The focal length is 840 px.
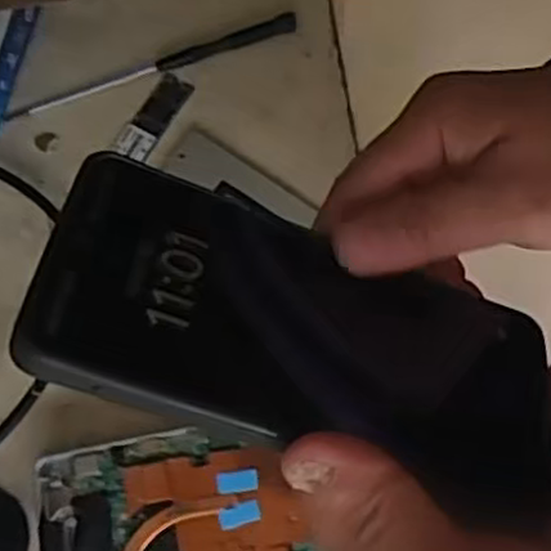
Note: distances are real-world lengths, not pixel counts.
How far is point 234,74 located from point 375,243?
29.7 centimetres

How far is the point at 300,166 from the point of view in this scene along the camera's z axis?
50.9 cm

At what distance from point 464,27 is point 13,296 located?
1328 mm

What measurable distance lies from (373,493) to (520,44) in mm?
1561

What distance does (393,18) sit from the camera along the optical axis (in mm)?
1614

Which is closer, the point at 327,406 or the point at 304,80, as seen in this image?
the point at 327,406

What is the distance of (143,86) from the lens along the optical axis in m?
0.53

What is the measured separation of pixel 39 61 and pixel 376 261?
339 mm

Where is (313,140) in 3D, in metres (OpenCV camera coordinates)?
(0.023, -0.082, 0.516)

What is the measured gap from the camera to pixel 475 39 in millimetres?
1618

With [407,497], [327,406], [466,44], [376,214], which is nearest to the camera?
[407,497]

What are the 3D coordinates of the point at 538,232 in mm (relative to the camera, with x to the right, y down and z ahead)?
(79, -13, 249)

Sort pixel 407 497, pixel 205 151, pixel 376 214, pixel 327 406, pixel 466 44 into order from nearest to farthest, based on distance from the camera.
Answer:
pixel 407 497 < pixel 327 406 < pixel 376 214 < pixel 205 151 < pixel 466 44

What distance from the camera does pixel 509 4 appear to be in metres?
1.61

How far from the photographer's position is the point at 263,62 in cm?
53.1

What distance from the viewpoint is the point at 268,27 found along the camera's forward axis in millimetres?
532

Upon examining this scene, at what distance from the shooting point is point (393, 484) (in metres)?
0.21

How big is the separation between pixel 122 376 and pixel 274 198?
11.77 inches

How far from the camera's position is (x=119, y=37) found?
54.0cm

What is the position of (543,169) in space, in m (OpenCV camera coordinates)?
(0.078, -0.031, 0.242)

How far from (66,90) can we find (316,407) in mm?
363

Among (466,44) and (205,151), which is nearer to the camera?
(205,151)

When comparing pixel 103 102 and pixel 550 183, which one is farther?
pixel 103 102
